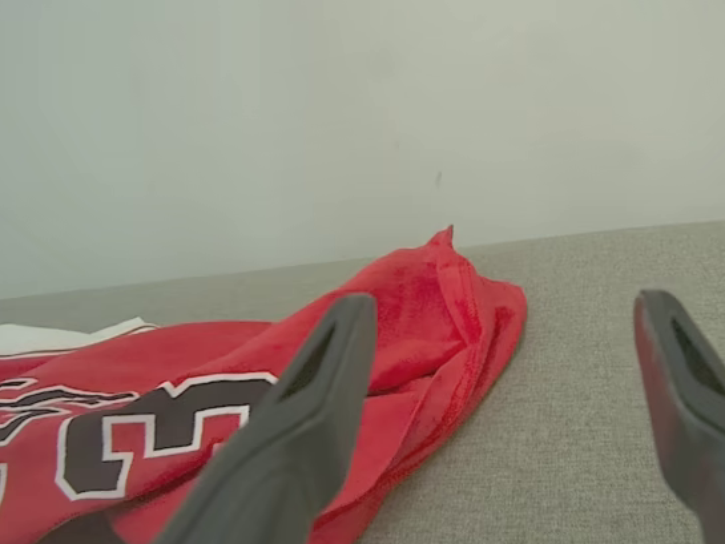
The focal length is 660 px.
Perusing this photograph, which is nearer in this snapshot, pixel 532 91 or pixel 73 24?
pixel 532 91

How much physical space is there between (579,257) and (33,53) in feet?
1.90

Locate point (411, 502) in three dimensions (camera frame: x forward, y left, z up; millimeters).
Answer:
(247, -19, -88)

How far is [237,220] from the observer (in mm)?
721

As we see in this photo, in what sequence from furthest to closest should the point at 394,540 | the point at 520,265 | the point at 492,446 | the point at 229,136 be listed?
the point at 229,136 → the point at 520,265 → the point at 492,446 → the point at 394,540

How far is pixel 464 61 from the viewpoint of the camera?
1.905ft

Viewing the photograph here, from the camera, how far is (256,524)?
0.07 meters

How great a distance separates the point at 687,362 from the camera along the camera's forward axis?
8.7 cm

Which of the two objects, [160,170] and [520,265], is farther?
[160,170]

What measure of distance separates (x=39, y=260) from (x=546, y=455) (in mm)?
717

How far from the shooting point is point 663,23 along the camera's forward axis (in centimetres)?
51.2

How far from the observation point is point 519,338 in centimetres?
31.4

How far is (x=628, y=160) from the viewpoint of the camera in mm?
567

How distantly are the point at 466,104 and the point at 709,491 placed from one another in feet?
1.83

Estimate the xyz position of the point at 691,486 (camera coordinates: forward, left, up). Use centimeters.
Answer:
(7.6, -4.2, -2.8)

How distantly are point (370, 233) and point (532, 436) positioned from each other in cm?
44.2

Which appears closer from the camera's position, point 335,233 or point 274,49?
point 274,49

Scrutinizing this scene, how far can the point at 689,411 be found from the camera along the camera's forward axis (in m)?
0.08

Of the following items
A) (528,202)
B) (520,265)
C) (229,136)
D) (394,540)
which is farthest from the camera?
(229,136)

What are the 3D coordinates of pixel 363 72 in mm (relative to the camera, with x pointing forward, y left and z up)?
(615, -4, 183)

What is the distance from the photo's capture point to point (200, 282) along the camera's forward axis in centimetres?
54.2

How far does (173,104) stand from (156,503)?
50.9 cm

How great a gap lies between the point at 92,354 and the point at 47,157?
18.60 inches
